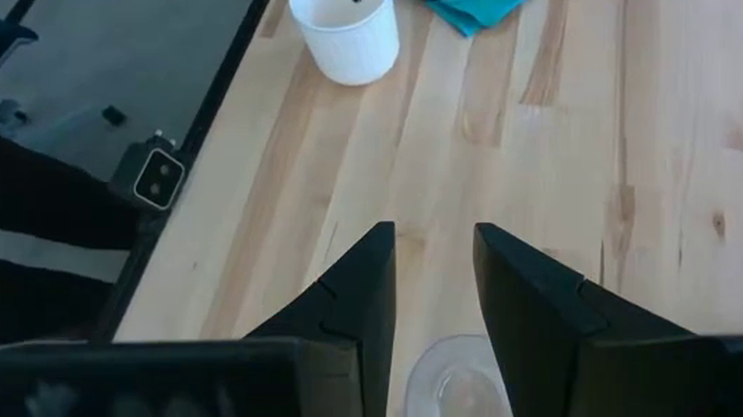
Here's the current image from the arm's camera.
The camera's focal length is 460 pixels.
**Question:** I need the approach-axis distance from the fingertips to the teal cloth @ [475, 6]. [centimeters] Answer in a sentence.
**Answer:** Along the gripper's pointing direction, the teal cloth @ [475, 6] lies ahead of the fingertips by 39.0 centimeters.

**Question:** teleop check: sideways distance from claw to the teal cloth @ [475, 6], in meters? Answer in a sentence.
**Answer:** Taken left-right from the claw, the teal cloth @ [475, 6] is located 0.061 meters right.

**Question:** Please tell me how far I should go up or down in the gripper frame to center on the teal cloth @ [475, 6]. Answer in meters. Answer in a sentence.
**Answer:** The up/down offset of the teal cloth @ [475, 6] from the tool axis, in gripper coordinates, is 0.045 meters up.

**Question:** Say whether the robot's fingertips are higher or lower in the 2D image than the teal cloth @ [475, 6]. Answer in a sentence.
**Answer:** The robot's fingertips are lower in the 2D image.

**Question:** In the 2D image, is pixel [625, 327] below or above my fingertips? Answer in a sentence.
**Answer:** Pixel [625, 327] appears below the fingertips in the 2D image.

